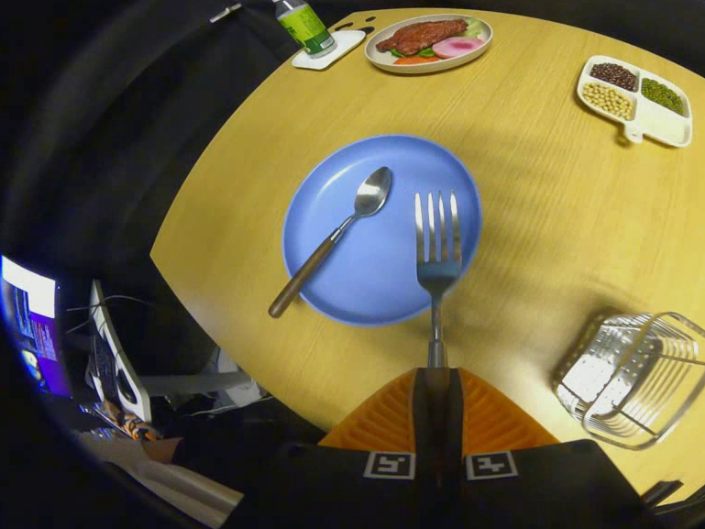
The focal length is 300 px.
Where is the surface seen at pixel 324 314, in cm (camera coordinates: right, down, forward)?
(-2.8, 5.4, 28.0)

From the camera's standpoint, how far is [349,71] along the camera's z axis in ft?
1.303

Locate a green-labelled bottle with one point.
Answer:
(302, 23)

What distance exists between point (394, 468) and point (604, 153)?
1.118 ft

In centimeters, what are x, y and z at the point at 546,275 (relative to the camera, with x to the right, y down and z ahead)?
(16.3, 1.2, 21.7)

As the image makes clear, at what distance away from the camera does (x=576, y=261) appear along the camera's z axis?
20.6 cm

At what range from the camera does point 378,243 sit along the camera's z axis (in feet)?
0.948

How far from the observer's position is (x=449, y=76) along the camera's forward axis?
31.2 cm

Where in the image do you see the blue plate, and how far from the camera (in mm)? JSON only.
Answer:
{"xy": [346, 268], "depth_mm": 298}

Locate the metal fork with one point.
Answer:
[436, 249]

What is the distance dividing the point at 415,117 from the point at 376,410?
345 mm

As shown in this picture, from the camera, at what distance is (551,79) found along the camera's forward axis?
246 mm

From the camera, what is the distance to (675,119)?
0.474 feet

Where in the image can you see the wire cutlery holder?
(637, 377)

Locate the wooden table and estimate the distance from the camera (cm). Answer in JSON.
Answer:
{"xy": [580, 217], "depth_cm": 21.0}

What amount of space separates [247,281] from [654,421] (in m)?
0.481

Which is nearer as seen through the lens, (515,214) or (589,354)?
(589,354)

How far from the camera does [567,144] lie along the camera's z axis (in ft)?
0.741

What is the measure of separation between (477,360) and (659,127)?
13.95 inches

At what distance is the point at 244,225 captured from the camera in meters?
0.395

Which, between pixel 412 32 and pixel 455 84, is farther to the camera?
pixel 412 32

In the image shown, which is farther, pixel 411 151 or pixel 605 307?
pixel 411 151
